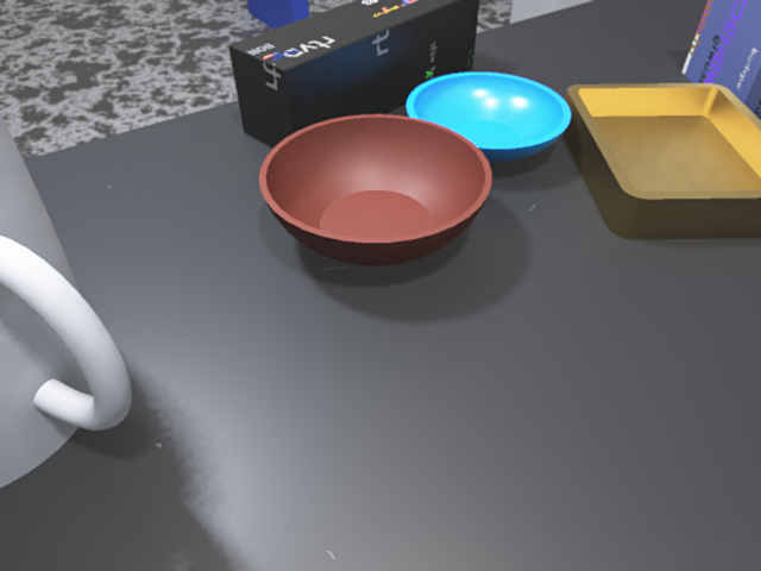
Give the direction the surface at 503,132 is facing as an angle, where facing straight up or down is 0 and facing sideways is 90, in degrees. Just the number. 0
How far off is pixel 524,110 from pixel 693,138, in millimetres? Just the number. 98
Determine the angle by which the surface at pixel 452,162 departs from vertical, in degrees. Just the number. 26
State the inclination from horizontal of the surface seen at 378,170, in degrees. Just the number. 43
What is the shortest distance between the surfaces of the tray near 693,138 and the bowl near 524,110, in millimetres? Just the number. 4
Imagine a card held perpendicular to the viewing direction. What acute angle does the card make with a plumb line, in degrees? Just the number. 44
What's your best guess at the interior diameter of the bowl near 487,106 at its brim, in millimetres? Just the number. 84
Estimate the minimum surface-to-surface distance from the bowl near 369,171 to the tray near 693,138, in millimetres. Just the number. 63
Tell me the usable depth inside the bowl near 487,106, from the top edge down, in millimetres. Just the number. 20
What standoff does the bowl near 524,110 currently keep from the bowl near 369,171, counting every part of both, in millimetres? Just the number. 7
